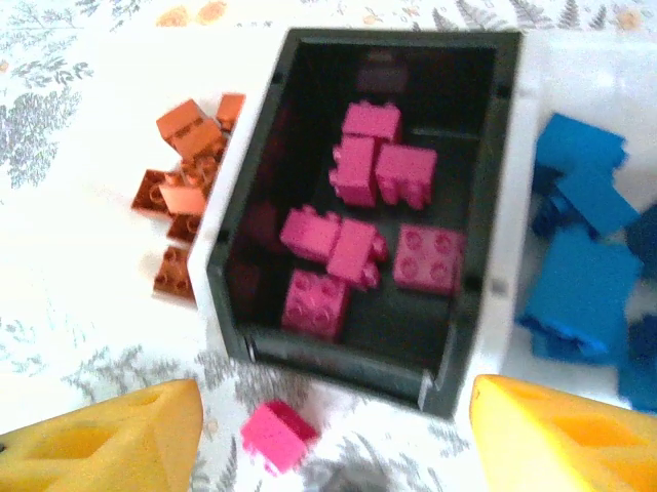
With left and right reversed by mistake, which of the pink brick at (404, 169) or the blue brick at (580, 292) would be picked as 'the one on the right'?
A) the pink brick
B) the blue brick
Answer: A) the pink brick
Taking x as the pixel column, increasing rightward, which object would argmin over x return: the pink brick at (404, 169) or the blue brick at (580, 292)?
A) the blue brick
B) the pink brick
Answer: B) the pink brick
